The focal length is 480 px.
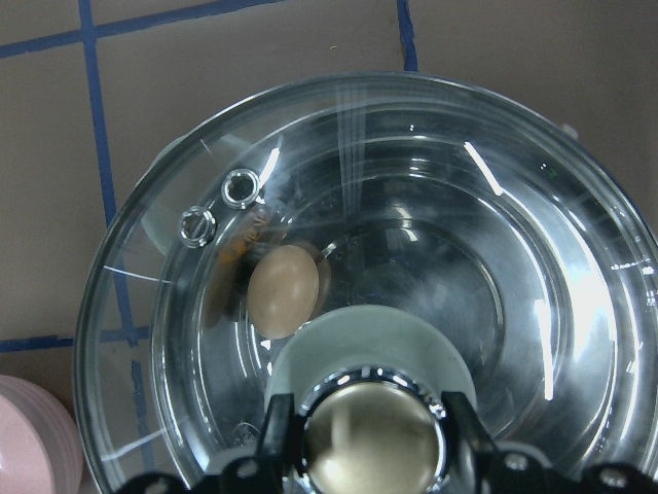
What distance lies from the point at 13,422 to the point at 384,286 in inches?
10.35

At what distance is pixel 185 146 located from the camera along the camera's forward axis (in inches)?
8.31

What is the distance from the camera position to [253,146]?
22.2cm

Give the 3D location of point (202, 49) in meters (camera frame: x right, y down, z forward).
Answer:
(-0.101, -0.146, 0.359)

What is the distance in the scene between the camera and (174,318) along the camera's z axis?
0.753 feet

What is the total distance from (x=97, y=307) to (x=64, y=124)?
0.243 m

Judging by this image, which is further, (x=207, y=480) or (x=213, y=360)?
(x=213, y=360)

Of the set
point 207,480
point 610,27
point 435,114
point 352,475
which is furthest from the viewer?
point 610,27

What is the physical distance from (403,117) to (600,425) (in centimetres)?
16.8

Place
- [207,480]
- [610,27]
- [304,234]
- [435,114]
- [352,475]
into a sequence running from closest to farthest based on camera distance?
[207,480]
[352,475]
[435,114]
[304,234]
[610,27]

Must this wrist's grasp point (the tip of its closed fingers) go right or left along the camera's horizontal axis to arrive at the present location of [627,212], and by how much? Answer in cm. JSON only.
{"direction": "right", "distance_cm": 10.6}

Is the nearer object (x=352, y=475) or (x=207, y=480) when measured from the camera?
(x=207, y=480)

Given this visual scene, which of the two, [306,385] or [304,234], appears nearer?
[306,385]

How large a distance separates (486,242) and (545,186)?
61 millimetres

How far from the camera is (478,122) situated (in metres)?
0.211

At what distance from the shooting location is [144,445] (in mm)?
215

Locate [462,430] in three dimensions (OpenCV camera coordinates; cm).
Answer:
(3.5, 5.2, 13.1)

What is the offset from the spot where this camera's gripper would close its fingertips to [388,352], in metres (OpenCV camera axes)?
(0.007, -0.023, 0.001)

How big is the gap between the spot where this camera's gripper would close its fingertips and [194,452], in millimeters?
115

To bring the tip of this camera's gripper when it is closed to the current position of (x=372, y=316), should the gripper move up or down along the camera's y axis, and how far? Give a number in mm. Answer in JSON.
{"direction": "up", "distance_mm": 34}

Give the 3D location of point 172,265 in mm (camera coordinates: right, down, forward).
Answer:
(-77, 10, 225)

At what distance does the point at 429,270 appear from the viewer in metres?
0.299

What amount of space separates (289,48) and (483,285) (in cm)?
21.8

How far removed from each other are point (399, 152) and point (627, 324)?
129 millimetres

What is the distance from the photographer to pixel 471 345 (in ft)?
0.969

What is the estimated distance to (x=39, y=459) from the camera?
314mm

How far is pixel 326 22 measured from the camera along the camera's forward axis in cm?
34.6
